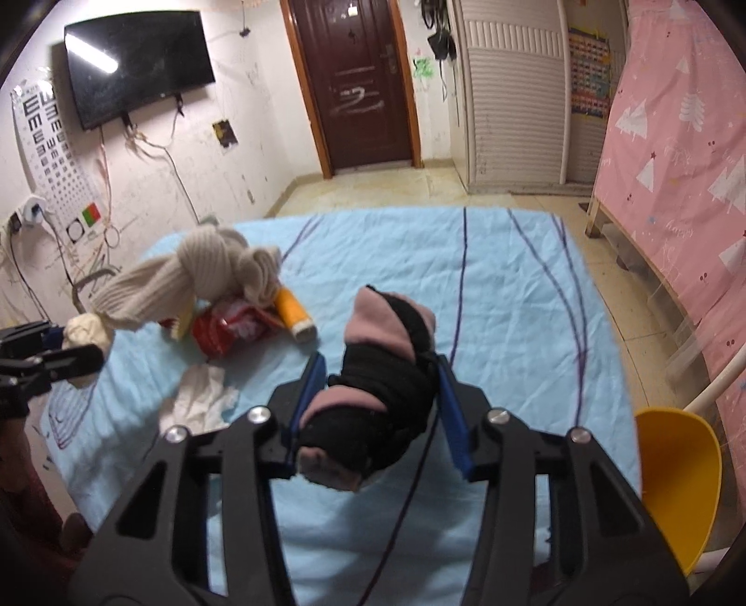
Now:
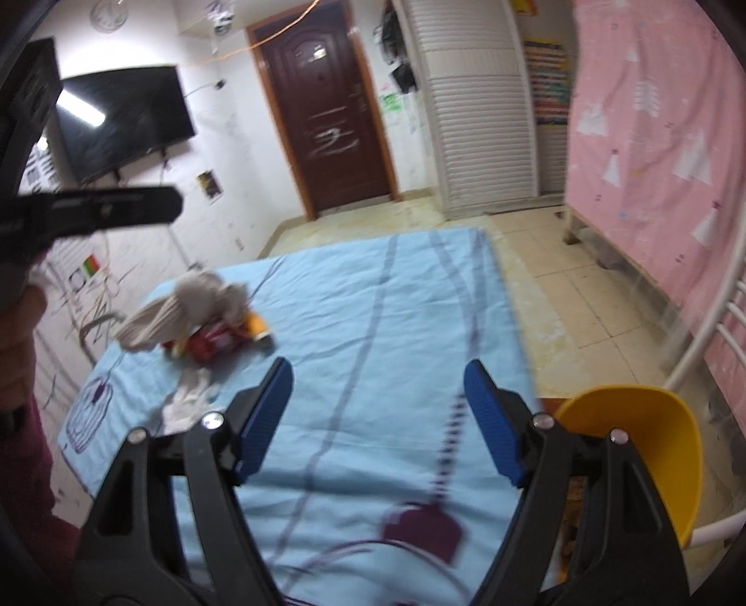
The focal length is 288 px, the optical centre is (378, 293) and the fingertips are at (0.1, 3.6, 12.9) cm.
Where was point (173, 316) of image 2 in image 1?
[173, 286]
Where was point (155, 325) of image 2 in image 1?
[147, 296]
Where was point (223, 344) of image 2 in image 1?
[244, 333]
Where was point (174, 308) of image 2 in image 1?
[176, 275]
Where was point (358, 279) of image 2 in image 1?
[429, 259]
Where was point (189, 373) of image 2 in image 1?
[196, 369]
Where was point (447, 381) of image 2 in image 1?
[557, 413]
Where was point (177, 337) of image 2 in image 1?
[177, 314]
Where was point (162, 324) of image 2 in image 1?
[157, 295]
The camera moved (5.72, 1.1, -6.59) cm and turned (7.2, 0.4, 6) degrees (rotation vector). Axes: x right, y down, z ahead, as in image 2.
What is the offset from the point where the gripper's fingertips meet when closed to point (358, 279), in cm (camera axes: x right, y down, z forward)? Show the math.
Match in image 1: (429, 259)
Lens distortion: small
Corrected for the turn = (429, 259) rotated by (-7.2, -0.4, -6) degrees = (425, 290)
Parallax in x = 425 − 358 = 67 px
Pixels from centre = 425 − 378 = 47 px
Depth = (focal length × move right − pixels from centre × move ahead) / parallax = (288 × 5.72 − 47 × (-6.59)) / 67 = (1647.36 − (-309.73)) / 67 = 1957.09 / 67 = 29.2 cm
Right of the camera = (x − centre x) × depth / focal length = (358 − 378) × 29.2 / 288 = -2.0 cm
Down from the camera = (y − centre y) × depth / focal length = (279 − 293) × 29.2 / 288 = -1.4 cm
From the fingertips = (right, down, depth) − fingertips = (-2.0, -1.4, 29.2) − (0.1, 3.6, 12.9) = (-2.1, -5.0, 16.3) cm
Between the fingers? no
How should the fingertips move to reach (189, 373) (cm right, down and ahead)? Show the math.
Match in image 1: (196, 369)
Lens distortion: large, but it has little effect on this depth
Corrected for the turn = (196, 369) rotated by (-7.2, -0.4, -6) degrees = (196, 430)
Parallax in y = 430 − 373 = 57 px
Pixels from centre = 430 − 293 = 137 px
Depth = (focal length × move down − pixels from centre × move ahead) / parallax = (288 × 1.1 − 137 × (-6.59)) / 57 = (316.8 − (-902.83)) / 57 = 1219.63 / 57 = 21.4 cm
Right of the camera ≈ -17.2 cm
Down from the camera ≈ 7.2 cm
From the fingertips = (right, down, depth) − fingertips = (-17.2, 7.2, 21.4) − (0.1, 3.6, 12.9) = (-17.3, 3.6, 8.5) cm
Between the fingers? no
